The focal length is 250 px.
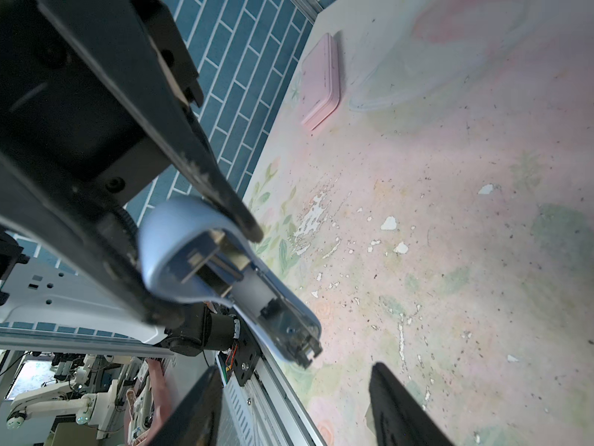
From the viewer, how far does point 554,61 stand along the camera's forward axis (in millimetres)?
239

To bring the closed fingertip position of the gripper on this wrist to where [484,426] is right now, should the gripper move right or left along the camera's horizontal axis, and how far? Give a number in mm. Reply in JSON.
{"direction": "right", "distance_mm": 147}

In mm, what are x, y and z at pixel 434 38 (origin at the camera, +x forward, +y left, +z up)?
(358, -188, 235)

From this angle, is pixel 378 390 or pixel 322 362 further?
pixel 322 362

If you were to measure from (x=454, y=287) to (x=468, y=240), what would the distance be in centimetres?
4.4

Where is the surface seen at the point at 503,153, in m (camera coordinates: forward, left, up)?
(0.244, -0.195, 0.061)

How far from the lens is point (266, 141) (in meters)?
0.709

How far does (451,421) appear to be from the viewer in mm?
204

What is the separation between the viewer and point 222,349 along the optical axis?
1.530ft

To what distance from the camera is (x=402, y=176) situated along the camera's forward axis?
322mm

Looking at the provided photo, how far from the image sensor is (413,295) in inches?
10.34

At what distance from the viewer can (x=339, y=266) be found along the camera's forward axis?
13.85 inches

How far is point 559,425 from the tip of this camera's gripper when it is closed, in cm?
20.2

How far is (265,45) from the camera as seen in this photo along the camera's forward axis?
0.712m

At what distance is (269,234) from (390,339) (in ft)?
1.059

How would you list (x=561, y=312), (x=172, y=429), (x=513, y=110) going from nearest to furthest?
1. (x=172, y=429)
2. (x=561, y=312)
3. (x=513, y=110)

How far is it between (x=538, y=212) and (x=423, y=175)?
0.112m

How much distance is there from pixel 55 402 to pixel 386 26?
1.625 meters

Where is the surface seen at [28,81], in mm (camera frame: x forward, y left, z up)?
(67, 72, 35)

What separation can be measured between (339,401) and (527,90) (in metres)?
0.357

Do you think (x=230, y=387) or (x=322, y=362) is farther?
(x=230, y=387)

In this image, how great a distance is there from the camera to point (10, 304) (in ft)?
0.837

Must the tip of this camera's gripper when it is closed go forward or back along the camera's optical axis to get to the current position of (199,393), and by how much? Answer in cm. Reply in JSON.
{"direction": "back", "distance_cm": 1.7}

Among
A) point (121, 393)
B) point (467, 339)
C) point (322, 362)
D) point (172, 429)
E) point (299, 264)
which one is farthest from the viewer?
point (121, 393)

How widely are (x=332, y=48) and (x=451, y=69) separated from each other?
0.292m

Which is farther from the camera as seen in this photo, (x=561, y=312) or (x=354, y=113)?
(x=354, y=113)

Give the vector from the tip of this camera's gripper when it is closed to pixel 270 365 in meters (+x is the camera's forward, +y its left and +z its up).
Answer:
(0.303, 0.040, -0.161)
